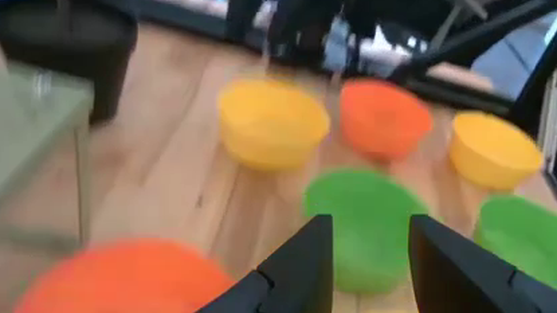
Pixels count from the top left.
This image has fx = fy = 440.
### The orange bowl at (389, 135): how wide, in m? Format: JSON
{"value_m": 0.109}

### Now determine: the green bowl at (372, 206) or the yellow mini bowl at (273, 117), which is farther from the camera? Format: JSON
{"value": "yellow mini bowl"}

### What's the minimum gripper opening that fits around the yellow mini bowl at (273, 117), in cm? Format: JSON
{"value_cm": 11.5}

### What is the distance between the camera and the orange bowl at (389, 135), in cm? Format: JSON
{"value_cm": 49.9}

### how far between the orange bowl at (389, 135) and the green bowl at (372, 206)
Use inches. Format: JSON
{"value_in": 4.2}

